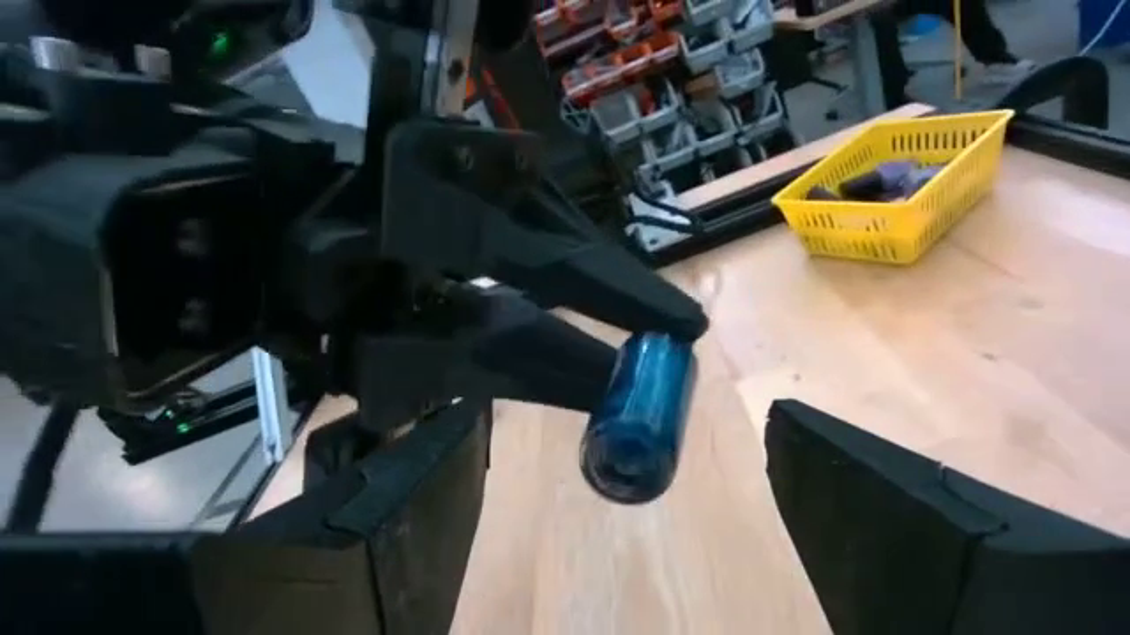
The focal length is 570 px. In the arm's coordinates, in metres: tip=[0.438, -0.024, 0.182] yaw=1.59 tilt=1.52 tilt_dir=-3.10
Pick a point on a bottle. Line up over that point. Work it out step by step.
Bottle: at (634, 413)
Going straight down, the gripper lands at: (622, 415)
Error right in the picture ≈ 0.003 m
Error up in the picture ≈ -0.005 m
Picture right, in the arm's axes = (cos(yaw), sin(yaw)) = (cos(1.59), sin(1.59)) = (-0.019, 1.000)
Picture up, in the arm's axes = (-sin(yaw), cos(yaw)) = (-1.000, -0.019)
Move = error right × picture right + error up × picture up = 0.003 × (-0.019, 1.000) + (-0.005) × (-1.000, -0.019) = (0.005, 0.003) m
New position = tip + move = (0.438, -0.024) + (0.005, 0.003) = (0.443, -0.021) m
Length of the move = √(0.005² + 0.003²) = 0.006 m
Already lined up (within 0.02 m)? 0.006 < 0.02, so yes
